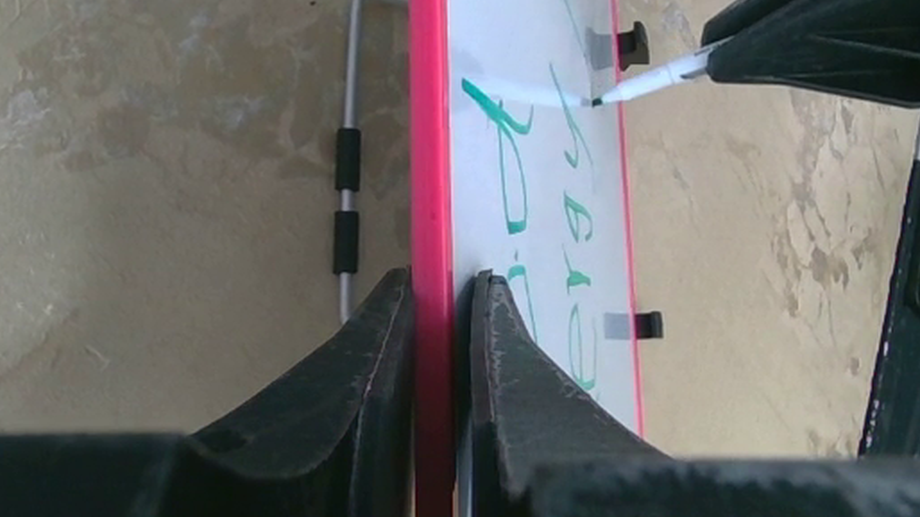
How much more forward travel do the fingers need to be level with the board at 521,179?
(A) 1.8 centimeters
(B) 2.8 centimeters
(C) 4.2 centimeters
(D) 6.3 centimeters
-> C
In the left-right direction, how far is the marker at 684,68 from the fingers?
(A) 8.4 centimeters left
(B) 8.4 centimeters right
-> B
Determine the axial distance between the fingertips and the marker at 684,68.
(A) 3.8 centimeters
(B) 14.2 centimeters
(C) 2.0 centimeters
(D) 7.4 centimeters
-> B
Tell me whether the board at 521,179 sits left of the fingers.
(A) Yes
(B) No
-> B
